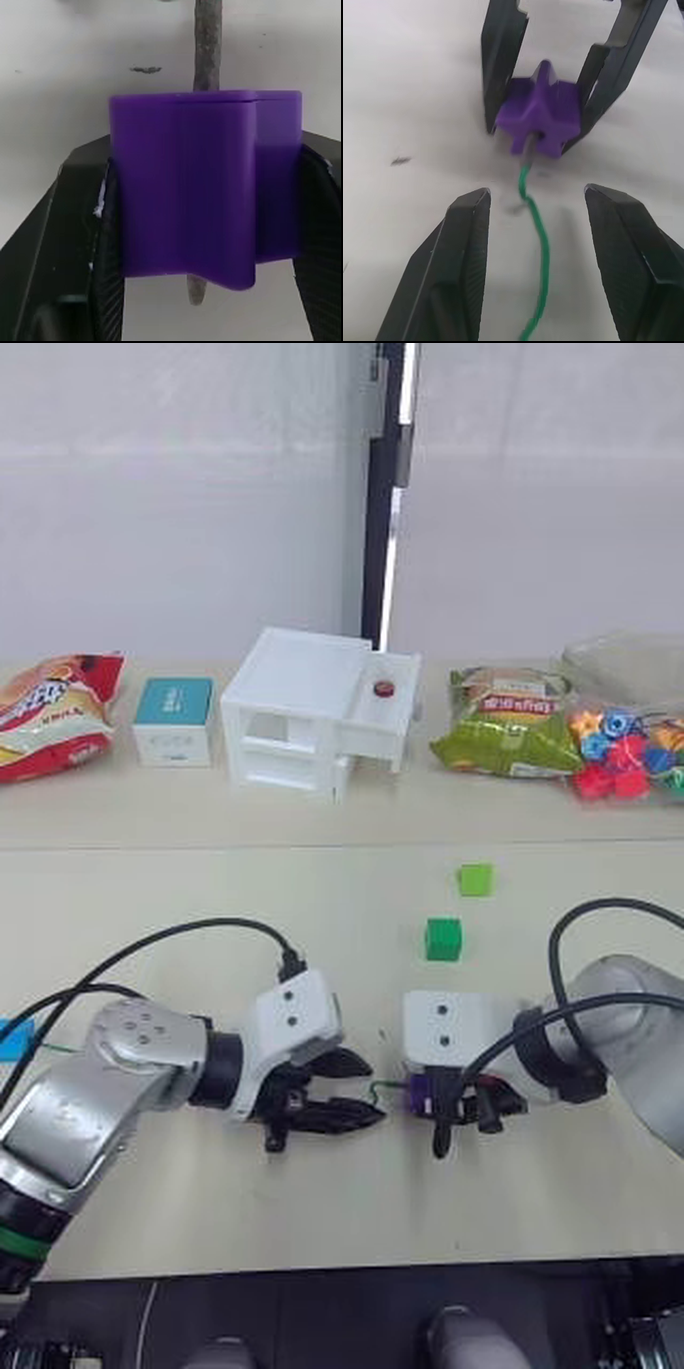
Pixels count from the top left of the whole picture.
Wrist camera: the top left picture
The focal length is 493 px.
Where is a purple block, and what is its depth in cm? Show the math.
Location: (204, 182)
Endpoints: (206, 91), (206, 280)
Span in pixels = 280 - 91 = 189 px
Physical span ≈ 2.9 cm
Depth = focal length × physical span / span in pixels = 493 × 2.9 / 189 = 7.6 cm
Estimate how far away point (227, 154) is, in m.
0.07
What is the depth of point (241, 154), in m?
0.07
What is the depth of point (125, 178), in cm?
7.8
